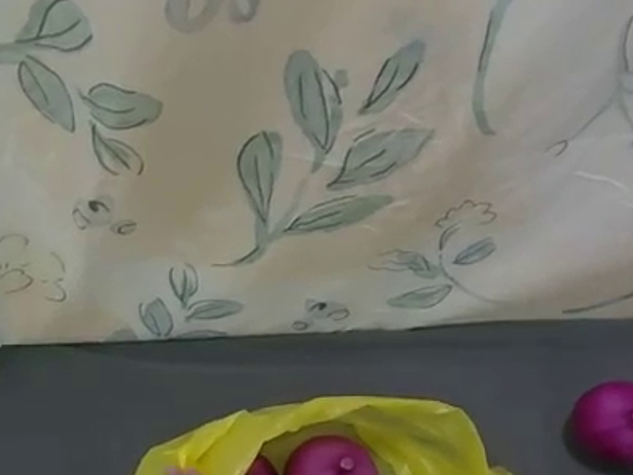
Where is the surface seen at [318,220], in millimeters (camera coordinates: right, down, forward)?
(1, -14, 587)

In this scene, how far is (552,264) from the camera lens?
2.106 feet

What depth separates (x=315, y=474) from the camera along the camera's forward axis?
544mm

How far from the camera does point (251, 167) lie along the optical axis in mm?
573

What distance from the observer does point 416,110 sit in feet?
1.694

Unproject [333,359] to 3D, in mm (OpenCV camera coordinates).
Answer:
(17, 140, 776)

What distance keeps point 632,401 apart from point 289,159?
334mm

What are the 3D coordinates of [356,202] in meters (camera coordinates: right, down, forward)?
(0.029, -0.027, 0.571)

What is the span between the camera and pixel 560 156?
560mm

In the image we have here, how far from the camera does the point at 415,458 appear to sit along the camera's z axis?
0.603 metres

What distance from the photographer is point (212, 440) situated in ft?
1.785

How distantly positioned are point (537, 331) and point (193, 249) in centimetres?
33.1

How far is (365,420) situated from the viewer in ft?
2.050

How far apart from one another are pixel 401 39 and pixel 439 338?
13.58 inches

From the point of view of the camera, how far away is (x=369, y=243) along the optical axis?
617mm
